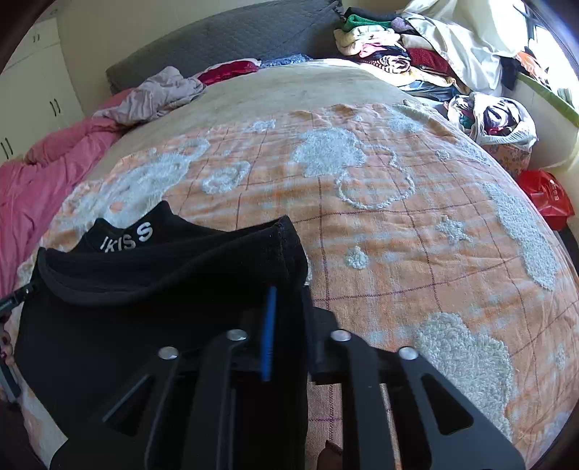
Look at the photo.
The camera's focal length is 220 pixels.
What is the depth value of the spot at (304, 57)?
47.6 inches

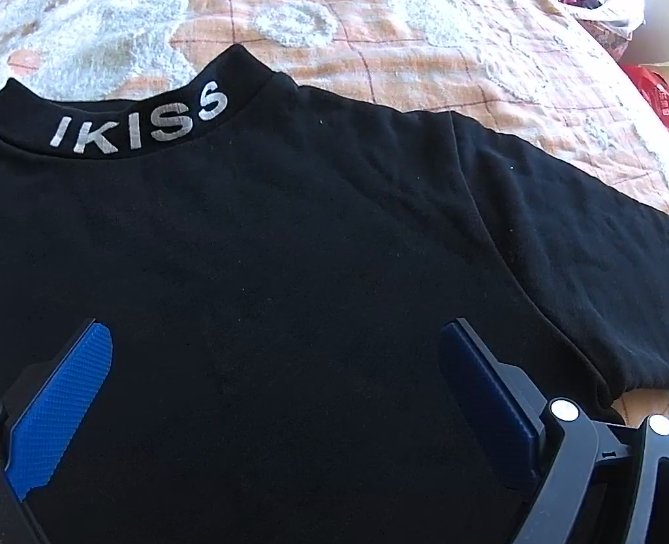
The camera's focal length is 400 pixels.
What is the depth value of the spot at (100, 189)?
6.0 inches

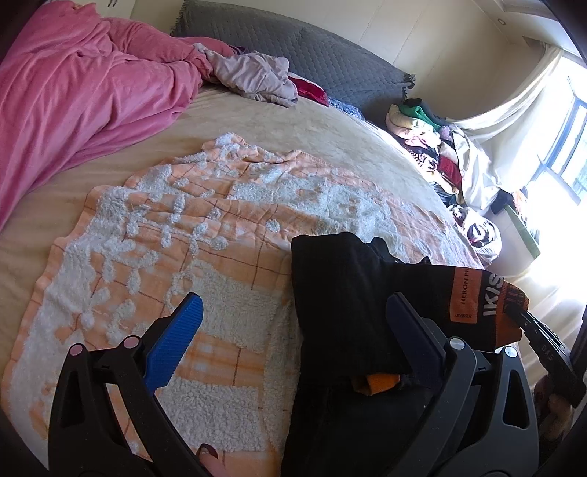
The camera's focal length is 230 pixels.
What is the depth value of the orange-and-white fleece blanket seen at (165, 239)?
8.9 inches

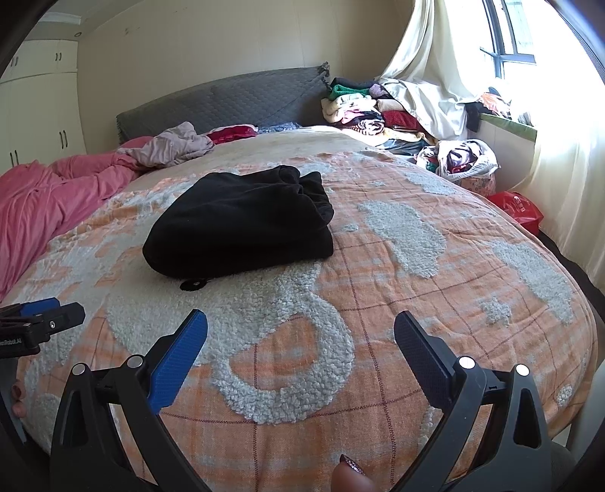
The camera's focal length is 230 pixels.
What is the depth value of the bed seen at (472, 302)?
6.1 inches

